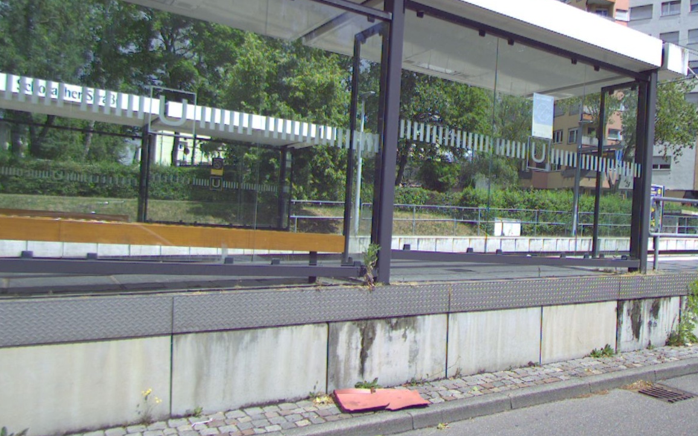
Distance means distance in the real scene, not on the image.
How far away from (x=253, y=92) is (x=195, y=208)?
529 cm

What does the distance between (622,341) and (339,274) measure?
3.55 meters

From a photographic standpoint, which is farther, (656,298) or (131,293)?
(656,298)

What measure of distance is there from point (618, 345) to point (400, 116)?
12.0 feet

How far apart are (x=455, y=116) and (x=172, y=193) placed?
17.0 meters

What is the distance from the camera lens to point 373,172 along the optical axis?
506cm

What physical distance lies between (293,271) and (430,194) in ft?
105

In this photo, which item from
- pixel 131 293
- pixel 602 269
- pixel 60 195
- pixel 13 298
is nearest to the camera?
pixel 13 298

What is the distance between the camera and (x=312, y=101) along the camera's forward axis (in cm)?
2374

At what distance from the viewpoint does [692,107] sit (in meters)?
44.4

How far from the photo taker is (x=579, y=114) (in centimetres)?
5441

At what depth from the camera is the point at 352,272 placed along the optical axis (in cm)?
526

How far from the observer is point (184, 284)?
4.25 meters

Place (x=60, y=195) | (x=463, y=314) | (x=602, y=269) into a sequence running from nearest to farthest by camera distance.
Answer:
(x=463, y=314), (x=602, y=269), (x=60, y=195)

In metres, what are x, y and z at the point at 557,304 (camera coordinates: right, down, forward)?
(2.15, 0.85, 6.00)

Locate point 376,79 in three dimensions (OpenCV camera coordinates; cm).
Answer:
(24, -113, 507)

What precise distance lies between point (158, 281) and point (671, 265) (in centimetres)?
661

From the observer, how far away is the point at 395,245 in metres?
5.15

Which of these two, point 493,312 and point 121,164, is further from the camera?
point 121,164

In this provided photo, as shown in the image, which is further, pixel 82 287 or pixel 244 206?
pixel 244 206

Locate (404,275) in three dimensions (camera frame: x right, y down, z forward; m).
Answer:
(0.50, 0.50, 5.34)

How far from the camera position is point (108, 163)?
2668 centimetres

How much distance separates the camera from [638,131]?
6768 mm
